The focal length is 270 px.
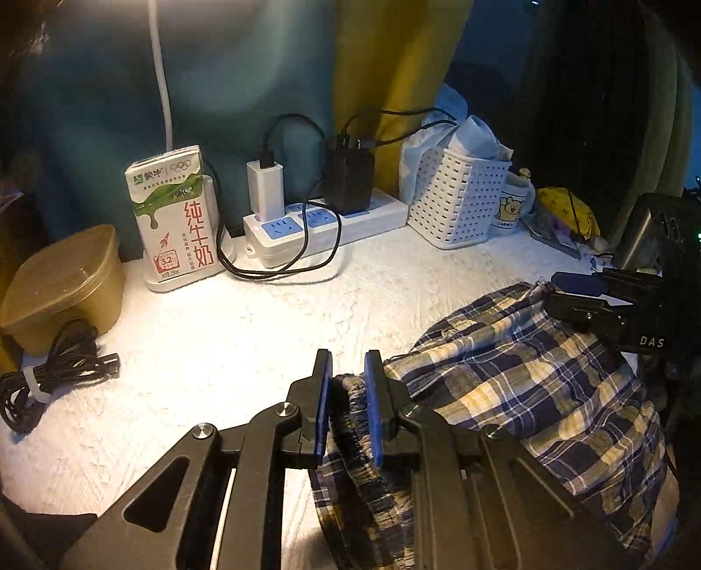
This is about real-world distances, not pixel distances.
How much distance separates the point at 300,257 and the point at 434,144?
7.29 inches

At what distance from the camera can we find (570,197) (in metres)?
0.34

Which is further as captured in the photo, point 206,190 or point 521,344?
point 206,190

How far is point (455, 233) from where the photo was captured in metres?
0.29

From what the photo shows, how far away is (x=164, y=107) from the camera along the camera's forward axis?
0.15 m

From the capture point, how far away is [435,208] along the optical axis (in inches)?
11.17

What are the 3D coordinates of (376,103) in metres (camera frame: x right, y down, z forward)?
(0.031, -0.205, 0.243)

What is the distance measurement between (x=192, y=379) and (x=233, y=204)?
7.43 inches

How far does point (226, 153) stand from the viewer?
0.723 ft

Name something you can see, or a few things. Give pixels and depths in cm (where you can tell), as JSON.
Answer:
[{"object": "white power strip", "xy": [324, 228], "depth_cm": 26.4}, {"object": "coiled black cable", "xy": [53, 377]}, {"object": "white tablecloth", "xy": [246, 333], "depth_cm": 19.3}, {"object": "milk carton", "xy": [175, 215], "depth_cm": 18.3}, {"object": "tan lidded box", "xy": [66, 280]}, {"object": "plaid pants", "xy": [526, 386]}]

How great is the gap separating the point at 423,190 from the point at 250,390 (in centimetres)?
27.1

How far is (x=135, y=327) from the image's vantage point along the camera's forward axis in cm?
17.7

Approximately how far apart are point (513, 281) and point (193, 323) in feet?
1.07

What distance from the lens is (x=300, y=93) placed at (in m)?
0.19

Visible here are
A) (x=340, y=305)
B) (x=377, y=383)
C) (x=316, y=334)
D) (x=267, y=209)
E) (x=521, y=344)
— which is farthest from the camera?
(x=267, y=209)

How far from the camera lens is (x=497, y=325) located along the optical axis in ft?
0.49

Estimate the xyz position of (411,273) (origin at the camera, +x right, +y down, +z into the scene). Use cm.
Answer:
(6.3, -1.7, 26.4)

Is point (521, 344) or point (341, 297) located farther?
point (341, 297)
